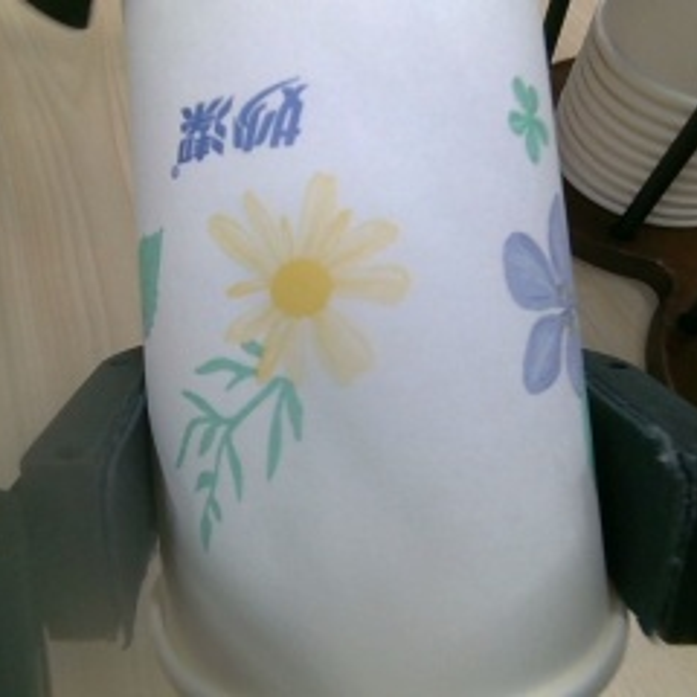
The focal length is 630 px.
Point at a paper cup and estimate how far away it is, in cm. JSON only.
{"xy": [384, 559], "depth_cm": 6.3}
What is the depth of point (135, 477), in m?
0.073
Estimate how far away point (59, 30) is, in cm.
28.1
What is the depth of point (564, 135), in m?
0.215
